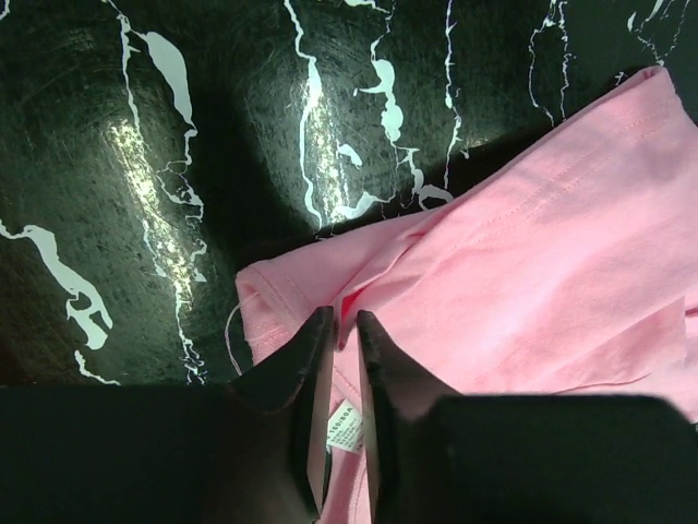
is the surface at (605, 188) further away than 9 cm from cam Yes
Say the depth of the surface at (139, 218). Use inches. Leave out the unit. 5.7
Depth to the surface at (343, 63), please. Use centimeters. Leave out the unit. 14.2
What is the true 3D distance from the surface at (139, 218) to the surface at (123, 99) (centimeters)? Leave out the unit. 3.9
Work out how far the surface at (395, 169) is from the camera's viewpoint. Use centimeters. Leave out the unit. 16.5
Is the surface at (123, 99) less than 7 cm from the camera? No
